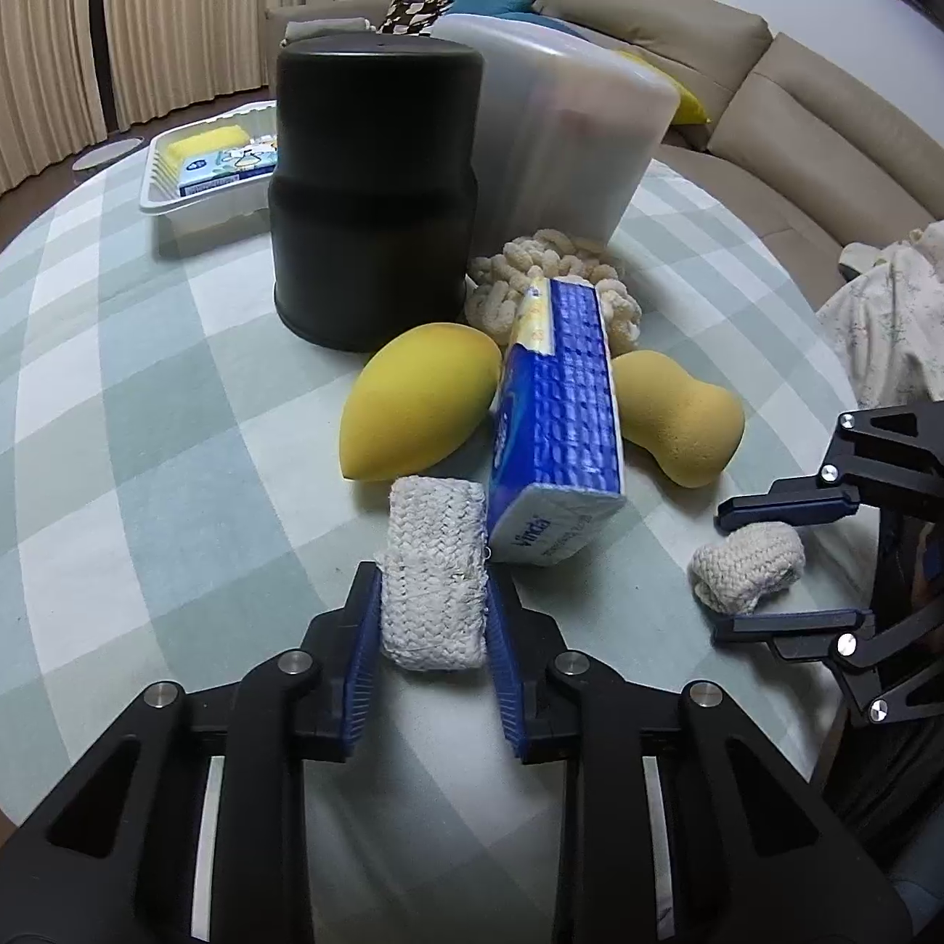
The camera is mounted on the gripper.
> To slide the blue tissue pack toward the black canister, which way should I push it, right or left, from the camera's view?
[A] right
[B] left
[B] left
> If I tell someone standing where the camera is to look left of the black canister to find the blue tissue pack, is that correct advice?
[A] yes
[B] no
[B] no
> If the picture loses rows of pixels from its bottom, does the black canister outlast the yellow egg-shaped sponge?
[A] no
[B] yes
[B] yes
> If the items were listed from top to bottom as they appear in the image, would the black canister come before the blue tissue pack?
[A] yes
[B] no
[A] yes
